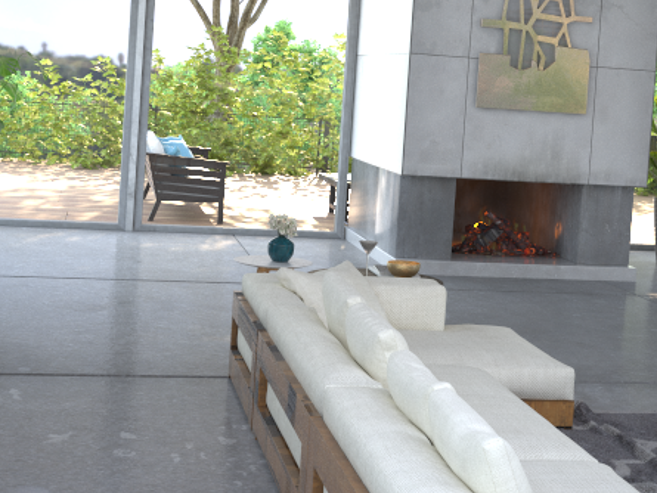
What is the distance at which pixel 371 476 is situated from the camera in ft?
11.0

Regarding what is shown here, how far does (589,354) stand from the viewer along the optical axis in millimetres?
7445

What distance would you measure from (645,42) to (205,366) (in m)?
5.33

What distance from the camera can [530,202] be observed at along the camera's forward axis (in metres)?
11.7

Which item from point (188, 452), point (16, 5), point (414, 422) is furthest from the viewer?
point (16, 5)

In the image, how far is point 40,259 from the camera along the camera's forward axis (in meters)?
9.87

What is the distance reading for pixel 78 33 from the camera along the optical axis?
1163 centimetres

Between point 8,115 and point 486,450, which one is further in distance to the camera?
point 8,115

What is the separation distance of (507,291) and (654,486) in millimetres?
4824

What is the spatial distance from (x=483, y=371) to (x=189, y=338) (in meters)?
2.30

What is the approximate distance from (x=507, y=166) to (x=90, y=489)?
244 inches

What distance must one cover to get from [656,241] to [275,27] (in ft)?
13.1

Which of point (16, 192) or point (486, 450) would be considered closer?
point (486, 450)

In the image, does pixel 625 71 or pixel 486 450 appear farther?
pixel 625 71

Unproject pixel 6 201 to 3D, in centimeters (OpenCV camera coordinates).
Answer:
(-282, -41, 1172)

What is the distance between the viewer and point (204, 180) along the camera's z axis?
12.0 meters

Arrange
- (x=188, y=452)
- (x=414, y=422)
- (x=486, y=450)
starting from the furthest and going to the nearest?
(x=188, y=452), (x=414, y=422), (x=486, y=450)

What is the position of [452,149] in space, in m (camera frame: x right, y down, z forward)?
(0.97, -0.75, 10.14)

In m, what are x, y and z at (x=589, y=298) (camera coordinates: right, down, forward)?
(1.90, 0.38, 9.50)

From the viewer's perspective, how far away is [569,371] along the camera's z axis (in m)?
5.70

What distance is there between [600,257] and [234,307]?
5.04 meters

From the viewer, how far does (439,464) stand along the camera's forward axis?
329cm

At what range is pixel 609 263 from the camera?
10.6 m
